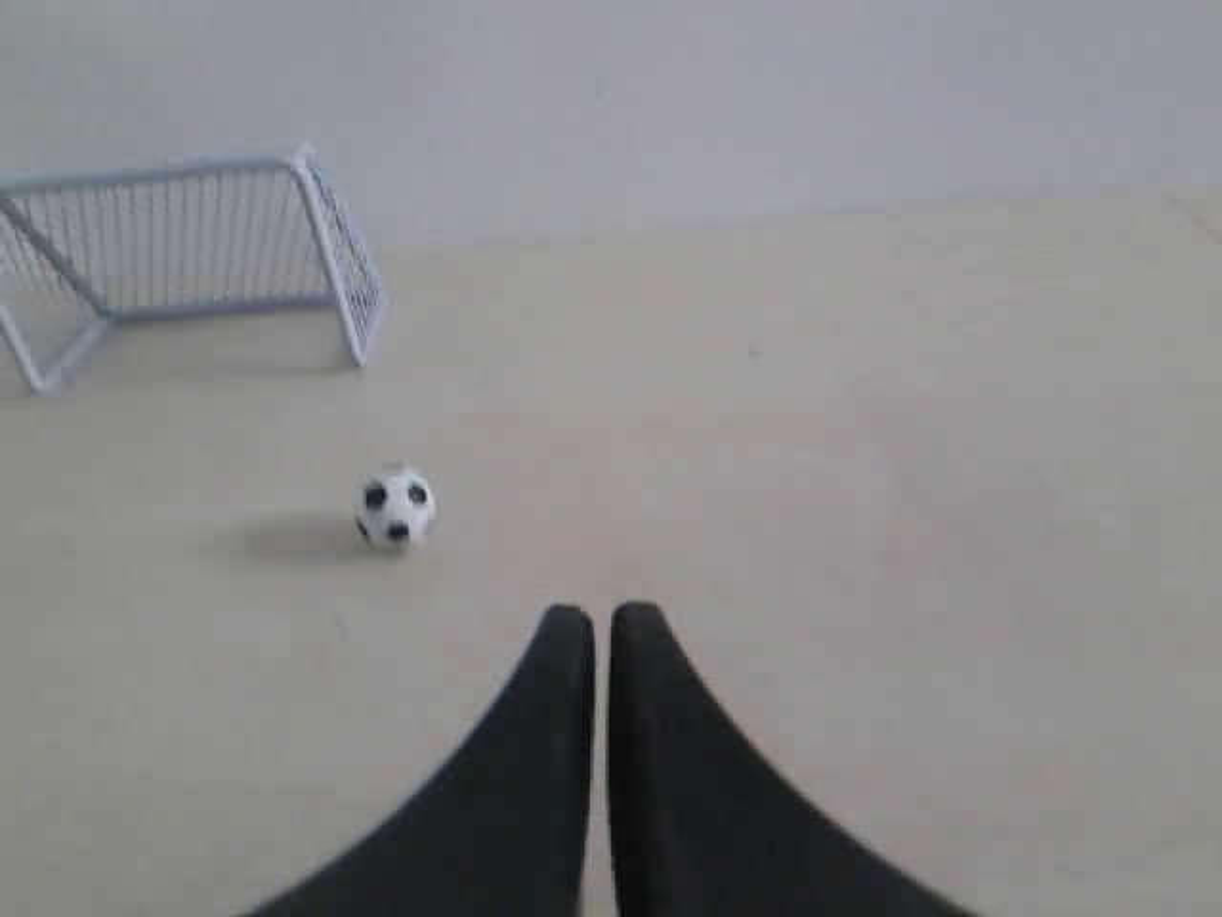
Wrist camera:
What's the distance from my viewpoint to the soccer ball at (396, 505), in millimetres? Around 415 mm.
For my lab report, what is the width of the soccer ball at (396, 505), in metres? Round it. It's about 0.04 m across.
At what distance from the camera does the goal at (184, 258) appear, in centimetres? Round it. I'd estimate 65 cm.
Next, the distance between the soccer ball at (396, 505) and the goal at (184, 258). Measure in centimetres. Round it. roughly 34 cm
